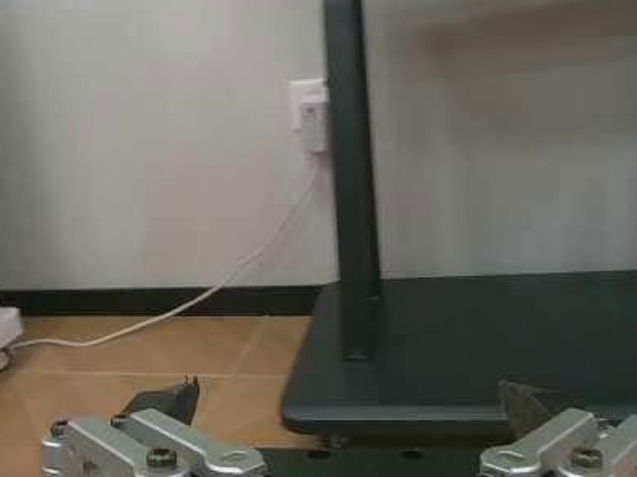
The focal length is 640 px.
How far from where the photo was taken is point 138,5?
1.08 m

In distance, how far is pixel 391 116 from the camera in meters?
1.06

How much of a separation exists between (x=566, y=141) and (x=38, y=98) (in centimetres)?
93.6

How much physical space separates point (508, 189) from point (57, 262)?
87.7 centimetres

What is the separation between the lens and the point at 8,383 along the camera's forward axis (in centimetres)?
104.6

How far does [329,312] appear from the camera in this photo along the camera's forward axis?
0.99m

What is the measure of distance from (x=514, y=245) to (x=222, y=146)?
0.54m

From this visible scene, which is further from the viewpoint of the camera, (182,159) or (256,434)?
(182,159)

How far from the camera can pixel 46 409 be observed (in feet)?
3.12

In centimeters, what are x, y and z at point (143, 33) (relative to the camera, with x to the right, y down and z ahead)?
(-30.3, -35.5, 109.9)

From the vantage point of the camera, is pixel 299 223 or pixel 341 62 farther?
pixel 299 223

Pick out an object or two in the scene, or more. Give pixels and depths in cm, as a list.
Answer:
- white wall socket [313,116]: 106.2 cm

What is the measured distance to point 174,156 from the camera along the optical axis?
1.16 metres

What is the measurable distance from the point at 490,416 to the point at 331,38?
1.561 feet

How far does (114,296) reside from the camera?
125.9 cm

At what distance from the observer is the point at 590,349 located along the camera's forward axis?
2.632 ft

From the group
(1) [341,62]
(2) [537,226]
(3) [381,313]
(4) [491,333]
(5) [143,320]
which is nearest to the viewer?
(1) [341,62]

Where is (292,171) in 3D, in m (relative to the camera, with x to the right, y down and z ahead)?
(-0.046, -0.118, 1.120)
